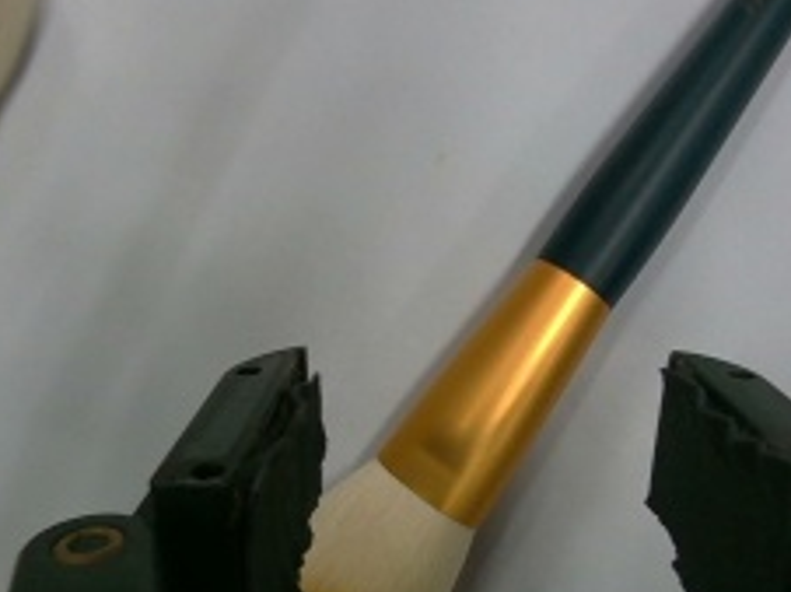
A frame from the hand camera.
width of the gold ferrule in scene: 0.020 m
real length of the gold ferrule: 0.045 m
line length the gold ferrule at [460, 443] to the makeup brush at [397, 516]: 0.016 m
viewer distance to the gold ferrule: 0.131 m
